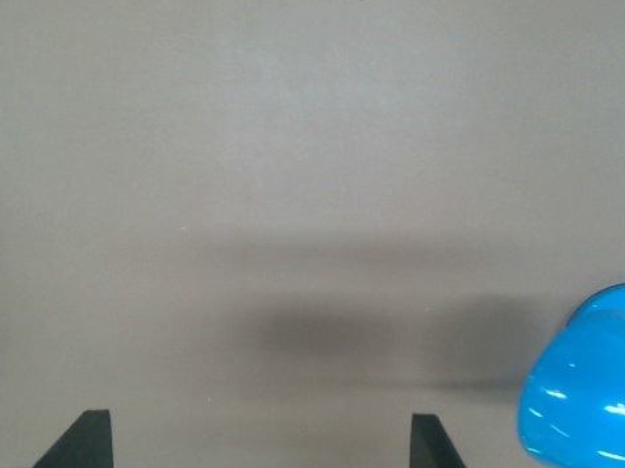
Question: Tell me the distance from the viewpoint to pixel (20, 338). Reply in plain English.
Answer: Estimated at 21.7 inches.

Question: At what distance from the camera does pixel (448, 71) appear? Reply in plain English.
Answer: The depth is 19.6 inches.

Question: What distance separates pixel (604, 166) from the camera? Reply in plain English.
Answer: Somewhere near 20.1 inches.

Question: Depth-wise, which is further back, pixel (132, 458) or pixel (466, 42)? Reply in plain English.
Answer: My answer is pixel (132, 458).

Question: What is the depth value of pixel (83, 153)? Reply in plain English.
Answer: The depth is 20.4 inches.

